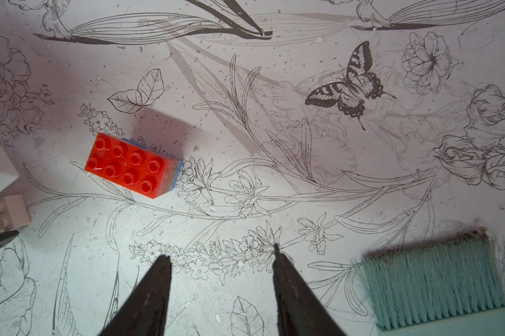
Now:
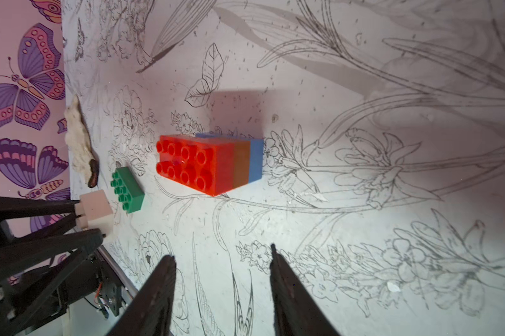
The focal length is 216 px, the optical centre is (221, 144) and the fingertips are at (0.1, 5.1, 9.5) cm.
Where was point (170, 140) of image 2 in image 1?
[115, 141]
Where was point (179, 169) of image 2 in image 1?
[119, 170]
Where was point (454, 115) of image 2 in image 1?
[282, 177]
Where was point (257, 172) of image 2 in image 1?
[172, 185]
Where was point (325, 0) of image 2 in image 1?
[245, 92]
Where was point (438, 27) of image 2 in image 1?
[285, 135]
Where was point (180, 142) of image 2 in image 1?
[127, 146]
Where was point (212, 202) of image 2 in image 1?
[112, 204]
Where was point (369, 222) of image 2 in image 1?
[237, 226]
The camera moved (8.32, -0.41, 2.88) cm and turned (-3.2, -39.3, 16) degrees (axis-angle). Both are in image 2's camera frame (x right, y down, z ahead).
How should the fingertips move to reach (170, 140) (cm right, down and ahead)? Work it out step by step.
In image 1: (115, 141)
Lens distortion: small
Corrected for the turn = (115, 141) rotated by (3.2, 39.3, -16) degrees = (271, 136)
Shift in x = 271 - 170 = 101 px
Pixels from centre = 271 - 221 = 50 px
Depth = (focal length * move right - pixels from centre * move ahead) / shift = (216 * 8.32 - 50 * 2.88) / 101 = (1797.12 - 144) / 101 = 1653.12 / 101 = 16.4 cm
Right of the camera = (x - centre x) * depth / focal length = (170 - 221) * 16.4 / 216 = -3.9 cm
Down from the camera = (y - centre y) * depth / focal length = (140 - 144) * 16.4 / 216 = -0.3 cm
From the fingertips = (right, down, depth) - fingertips = (-3.9, -0.3, 16.4) - (0.1, 5.1, 9.5) = (-4.0, -5.4, 6.9) cm
Is that point where the fingertips would close? no
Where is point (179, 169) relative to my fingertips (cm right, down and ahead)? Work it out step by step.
In image 1: (119, 170)
Lens distortion: small
Corrected for the turn = (119, 170) rotated by (3.2, 39.3, -16) degrees = (282, 161)
Shift in x = 282 - 179 = 103 px
Pixels from centre = 282 - 221 = 61 px
Depth = (focal length * move right - pixels from centre * move ahead) / shift = (216 * 8.32 - 61 * 2.88) / 103 = (1797.12 - 175.68) / 103 = 1621.44 / 103 = 15.7 cm
Right of the camera = (x - centre x) * depth / focal length = (179 - 221) * 15.7 / 216 = -3.1 cm
Down from the camera = (y - centre y) * depth / focal length = (169 - 144) * 15.7 / 216 = 1.8 cm
From the fingertips = (right, down, depth) - fingertips = (-3.1, 1.8, 15.7) - (0.1, 5.1, 9.5) = (-3.2, -3.3, 6.2) cm
Is that point where the fingertips would close? no
